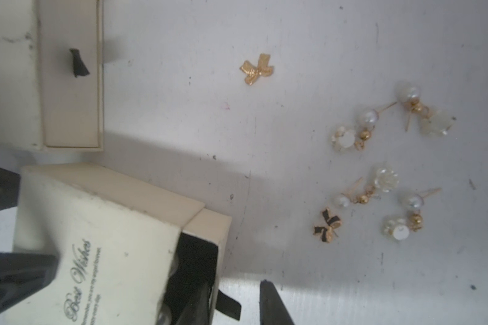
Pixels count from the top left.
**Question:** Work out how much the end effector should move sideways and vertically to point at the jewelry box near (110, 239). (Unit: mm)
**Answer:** left by 49 and up by 26

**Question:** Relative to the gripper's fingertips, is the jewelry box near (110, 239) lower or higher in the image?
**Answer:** higher

